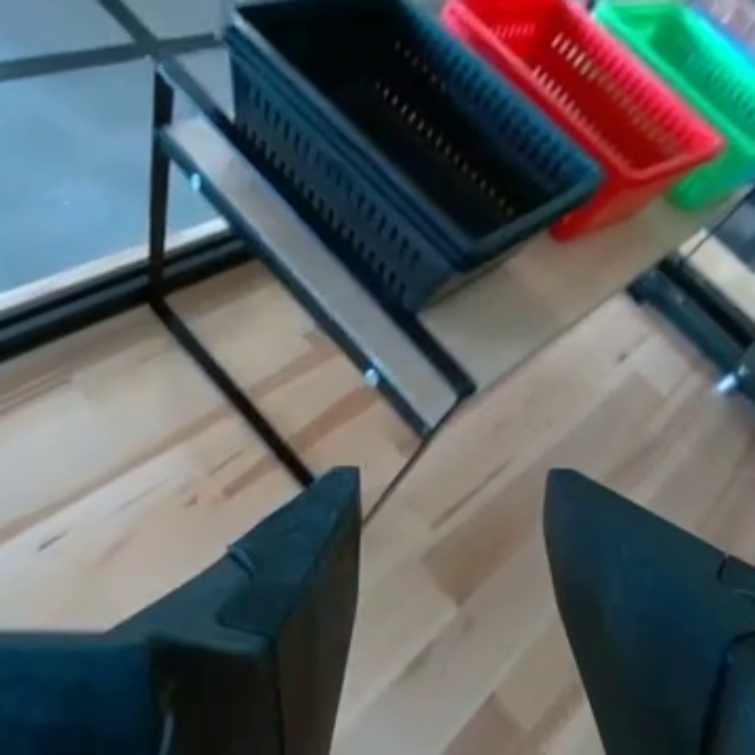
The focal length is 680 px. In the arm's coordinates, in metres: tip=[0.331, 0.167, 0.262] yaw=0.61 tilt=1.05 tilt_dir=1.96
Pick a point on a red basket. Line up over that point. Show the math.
Red basket: at (592, 84)
Spot straight below the gripper: below the image
Error right in the image ≈ 0.147 m
Error up in the image ≈ 0.361 m
Image right, in the arm's axes = (cos(yaw), sin(yaw)) = (cos(0.61), sin(0.61)) = (0.820, 0.573)
Image up, in the arm's axes = (-sin(yaw), cos(yaw)) = (-0.573, 0.820)
Move = error right × image right + error up × image up = 0.147 × (0.820, 0.573) + 0.361 × (-0.573, 0.820) = (-0.086, 0.380) m
Target = tip + move = (0.331, 0.167) + (-0.086, 0.380) = (0.245, 0.547) m
Length of the move = √((-0.086)² + 0.380²) = 0.390 m
Lined up before moving (within 0.02 m)? 0.390 ≥ 0.02, so no
